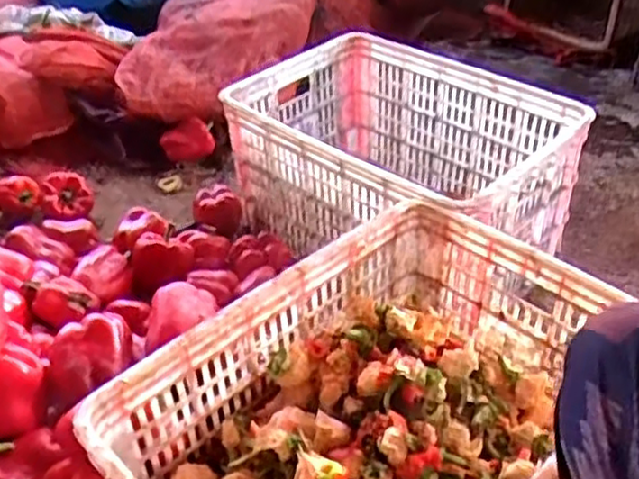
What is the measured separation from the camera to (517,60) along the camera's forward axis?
205.8 cm

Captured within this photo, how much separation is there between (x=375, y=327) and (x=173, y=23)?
3.431ft

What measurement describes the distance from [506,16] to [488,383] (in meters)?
1.485

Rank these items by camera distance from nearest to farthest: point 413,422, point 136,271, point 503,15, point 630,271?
point 413,422 → point 136,271 → point 630,271 → point 503,15

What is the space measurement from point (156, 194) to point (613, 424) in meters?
1.125

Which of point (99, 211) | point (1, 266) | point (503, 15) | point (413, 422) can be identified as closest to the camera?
point (413, 422)

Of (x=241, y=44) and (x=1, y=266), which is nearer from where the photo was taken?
(x=1, y=266)

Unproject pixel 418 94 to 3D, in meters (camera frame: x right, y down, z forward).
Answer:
(0.186, -0.271, 1.317)

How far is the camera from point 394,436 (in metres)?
0.727

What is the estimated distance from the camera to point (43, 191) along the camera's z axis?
4.376ft

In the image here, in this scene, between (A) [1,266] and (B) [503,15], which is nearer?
(A) [1,266]

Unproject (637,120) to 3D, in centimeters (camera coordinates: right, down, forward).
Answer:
(74.5, -28.0, 164.3)

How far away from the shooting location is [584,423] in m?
0.509

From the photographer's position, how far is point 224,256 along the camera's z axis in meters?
1.199

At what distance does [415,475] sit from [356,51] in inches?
34.42

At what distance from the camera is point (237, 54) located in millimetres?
1583

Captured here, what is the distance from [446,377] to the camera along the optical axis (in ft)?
2.659

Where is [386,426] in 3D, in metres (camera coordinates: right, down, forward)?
(0.071, 0.199, 0.746)

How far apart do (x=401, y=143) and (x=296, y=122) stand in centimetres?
22.0

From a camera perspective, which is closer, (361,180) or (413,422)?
(413,422)

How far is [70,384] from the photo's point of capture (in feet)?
2.699

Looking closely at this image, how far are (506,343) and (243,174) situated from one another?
1.829 feet

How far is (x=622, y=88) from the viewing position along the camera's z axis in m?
1.787
